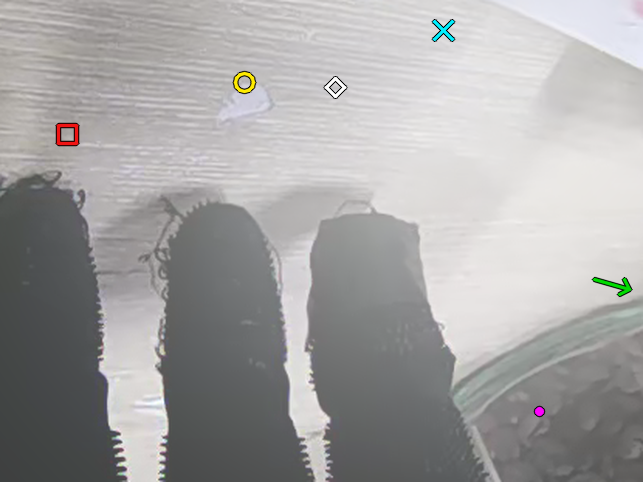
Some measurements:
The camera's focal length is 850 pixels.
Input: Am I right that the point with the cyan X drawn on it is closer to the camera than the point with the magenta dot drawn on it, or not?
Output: yes
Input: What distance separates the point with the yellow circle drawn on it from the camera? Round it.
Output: 13 centimetres
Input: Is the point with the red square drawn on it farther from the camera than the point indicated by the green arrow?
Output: no
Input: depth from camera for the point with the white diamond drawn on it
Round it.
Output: 13 centimetres
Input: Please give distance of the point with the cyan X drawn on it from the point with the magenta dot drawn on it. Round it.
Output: 15 centimetres
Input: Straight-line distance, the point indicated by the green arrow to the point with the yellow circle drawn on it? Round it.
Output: 16 centimetres
